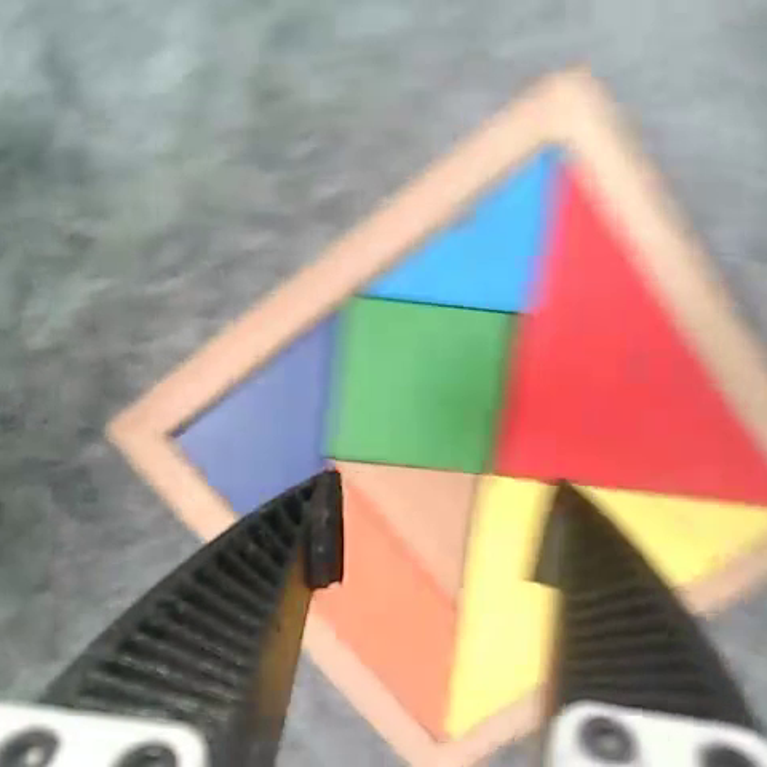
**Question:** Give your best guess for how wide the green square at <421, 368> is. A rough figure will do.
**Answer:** 4 centimeters

